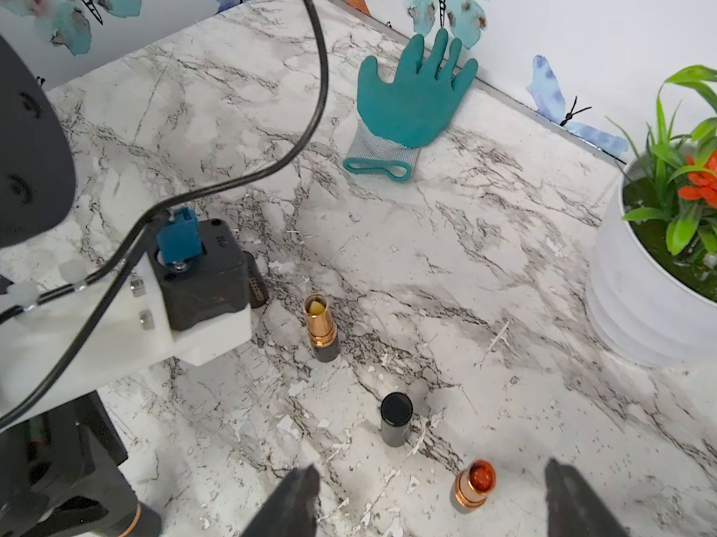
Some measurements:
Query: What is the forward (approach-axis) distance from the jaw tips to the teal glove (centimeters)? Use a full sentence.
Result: The approach-axis offset between the TCP and the teal glove is 41.7 centimetres.
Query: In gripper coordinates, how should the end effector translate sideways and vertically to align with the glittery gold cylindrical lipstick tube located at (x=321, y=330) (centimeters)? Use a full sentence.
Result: Aligning the claw with the glittery gold cylindrical lipstick tube located at (x=321, y=330) in gripper coordinates takes 6.5 centimetres to the left and 8.7 centimetres down.
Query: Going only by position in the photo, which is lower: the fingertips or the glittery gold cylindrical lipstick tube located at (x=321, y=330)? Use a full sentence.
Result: The fingertips are lower in the photo.
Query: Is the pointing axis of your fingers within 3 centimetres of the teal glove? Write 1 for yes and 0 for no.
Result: 1
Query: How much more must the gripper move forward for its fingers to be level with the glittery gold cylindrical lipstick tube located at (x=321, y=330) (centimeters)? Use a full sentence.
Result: Moving straight along its axis, the tool tip reaches the level of the glittery gold cylindrical lipstick tube located at (x=321, y=330) after 17.0 centimetres.
